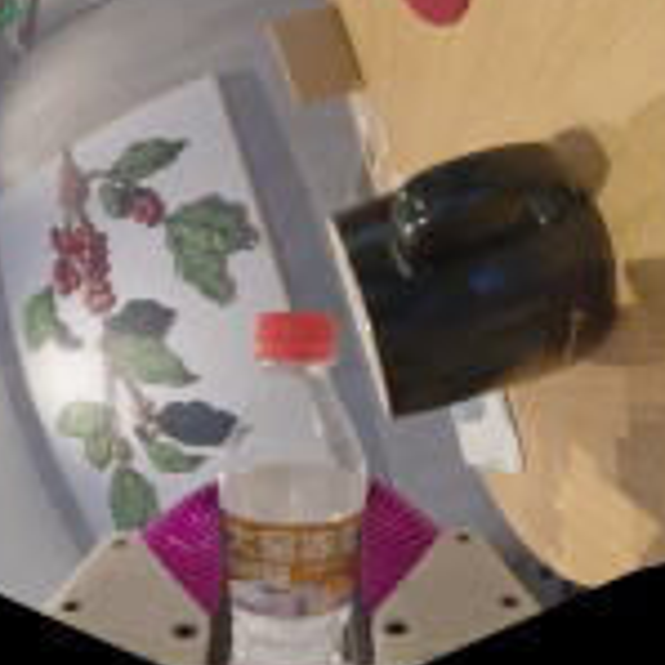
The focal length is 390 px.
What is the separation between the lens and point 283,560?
0.381 feet

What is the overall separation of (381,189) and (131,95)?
136.7 centimetres

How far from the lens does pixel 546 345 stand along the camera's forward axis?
0.411ft

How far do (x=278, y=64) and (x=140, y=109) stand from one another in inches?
22.27

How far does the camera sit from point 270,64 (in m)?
1.23

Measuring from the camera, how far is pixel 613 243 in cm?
11.5

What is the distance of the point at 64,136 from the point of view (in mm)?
1240

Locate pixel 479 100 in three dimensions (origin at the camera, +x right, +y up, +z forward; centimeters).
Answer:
(8.3, 12.4, 17.3)

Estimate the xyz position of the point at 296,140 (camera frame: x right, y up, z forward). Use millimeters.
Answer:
(-112, 672, 1249)

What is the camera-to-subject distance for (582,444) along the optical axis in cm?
17.3

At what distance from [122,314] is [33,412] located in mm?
734

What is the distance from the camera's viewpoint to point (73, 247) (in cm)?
124.7

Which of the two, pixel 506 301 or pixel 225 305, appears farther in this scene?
pixel 225 305

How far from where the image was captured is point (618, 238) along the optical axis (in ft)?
0.36

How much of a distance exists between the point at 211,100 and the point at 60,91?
2.850ft

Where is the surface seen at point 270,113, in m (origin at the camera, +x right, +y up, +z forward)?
(-0.208, 0.790, 1.240)

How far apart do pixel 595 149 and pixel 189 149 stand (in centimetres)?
139.3

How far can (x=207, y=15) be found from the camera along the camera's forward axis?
1.20m

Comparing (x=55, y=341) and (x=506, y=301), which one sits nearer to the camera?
(x=506, y=301)

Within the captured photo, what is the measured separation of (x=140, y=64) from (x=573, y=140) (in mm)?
1772
